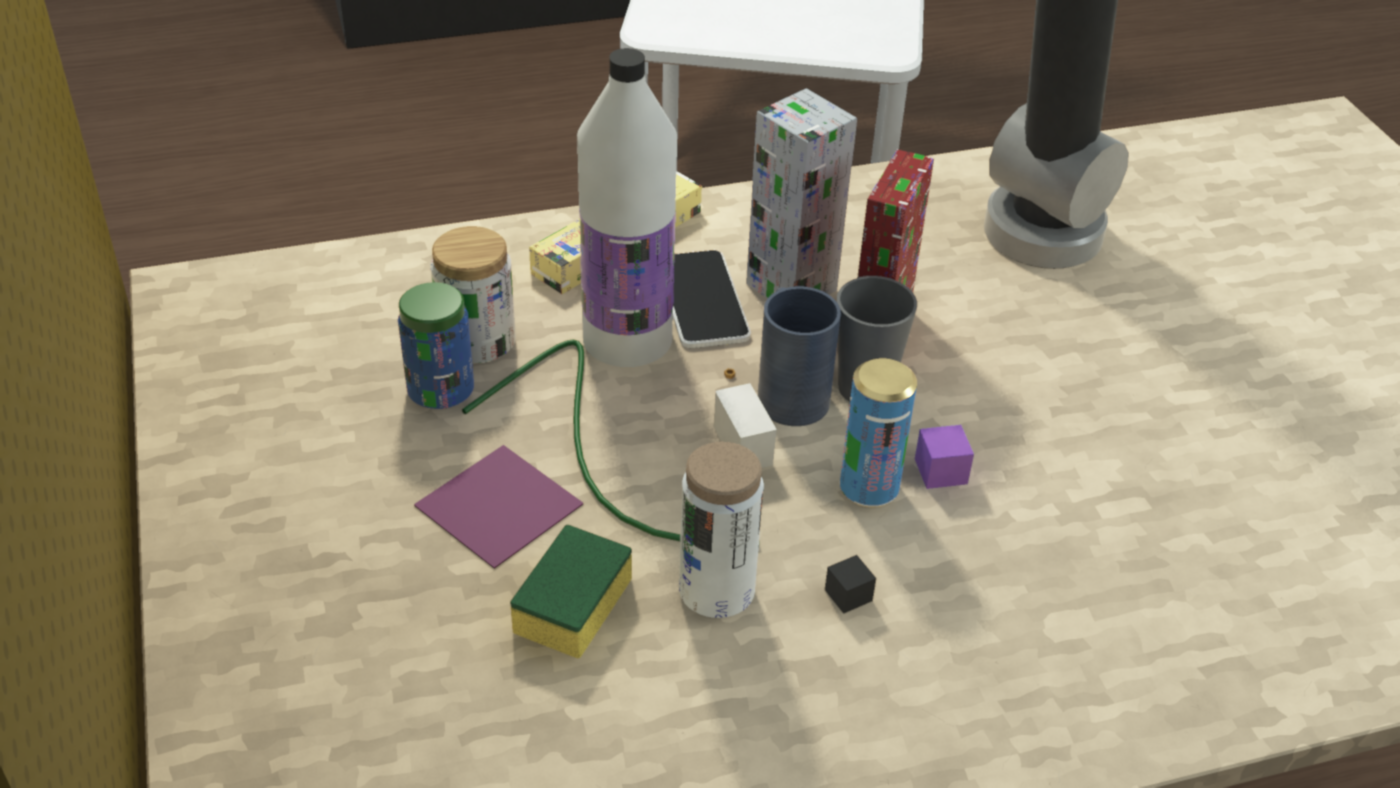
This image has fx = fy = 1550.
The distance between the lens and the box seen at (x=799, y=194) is 1.45 m.
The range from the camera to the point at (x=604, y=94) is 1.33 m.
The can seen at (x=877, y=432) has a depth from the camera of 1.29 m.
